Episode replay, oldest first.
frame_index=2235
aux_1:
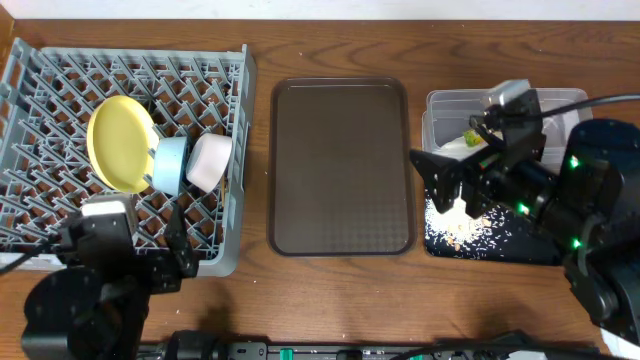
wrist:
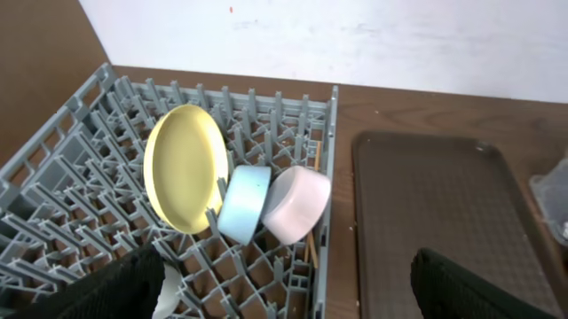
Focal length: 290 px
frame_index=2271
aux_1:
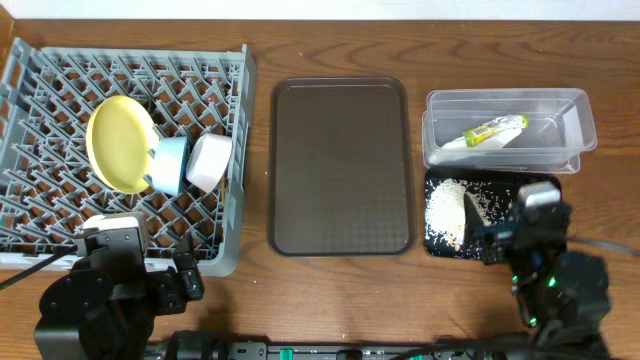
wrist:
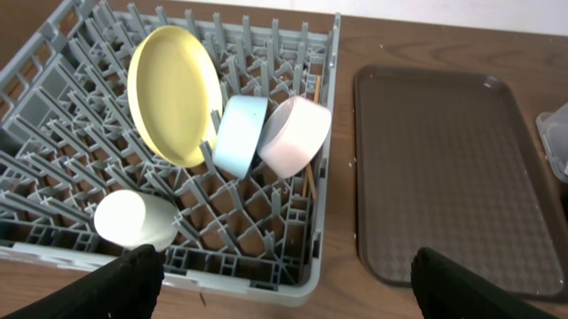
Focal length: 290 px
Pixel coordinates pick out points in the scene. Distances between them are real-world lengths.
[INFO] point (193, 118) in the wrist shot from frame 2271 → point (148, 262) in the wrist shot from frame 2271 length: 0.361 m
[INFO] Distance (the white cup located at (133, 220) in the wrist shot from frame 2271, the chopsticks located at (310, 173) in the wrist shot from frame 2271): 0.214 m
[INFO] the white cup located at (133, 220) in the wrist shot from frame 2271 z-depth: 0.318 m
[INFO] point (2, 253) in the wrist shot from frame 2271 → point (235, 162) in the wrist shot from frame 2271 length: 0.306 m
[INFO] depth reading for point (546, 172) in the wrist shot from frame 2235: 0.557 m
